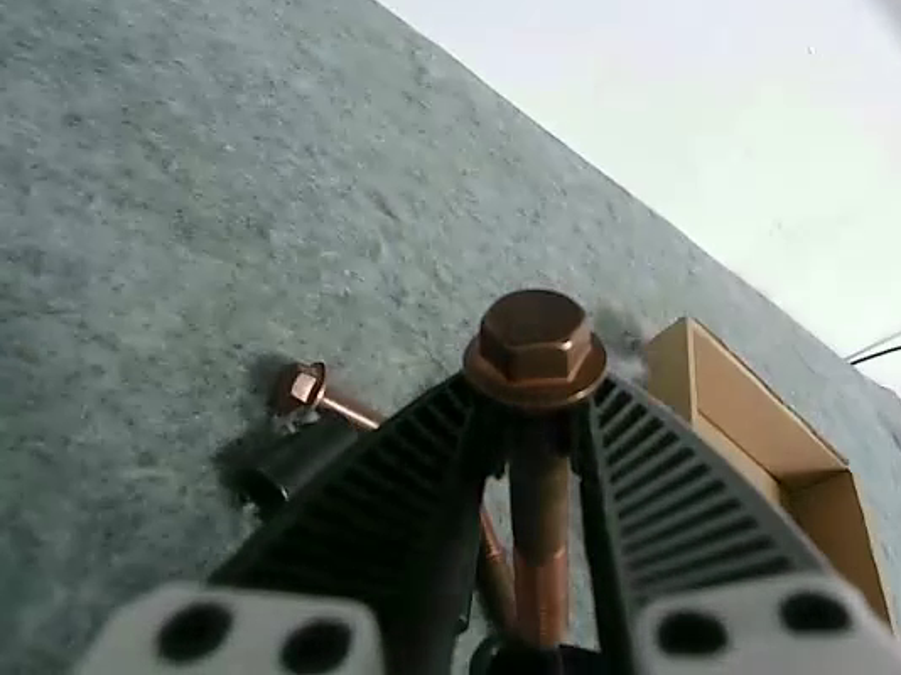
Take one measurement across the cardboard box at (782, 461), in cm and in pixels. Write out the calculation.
Real size ≈ 16.5 cm
Edge pixels: (656, 337), (873, 549)
Size in pixels = √((873 - 656)² + (549 - 337)²) = 303 px
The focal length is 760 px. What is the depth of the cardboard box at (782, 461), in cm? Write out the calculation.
Depth = focal length · real size / size in pixels = 760 · 16.5 / 303 = 41.4 cm
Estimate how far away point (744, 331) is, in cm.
57.8
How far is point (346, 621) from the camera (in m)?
0.074
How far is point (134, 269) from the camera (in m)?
0.223
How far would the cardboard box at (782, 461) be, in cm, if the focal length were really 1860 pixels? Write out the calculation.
Depth = focal length · real size / size in pixels = 1860 · 16.5 / 303 = 101.3 cm
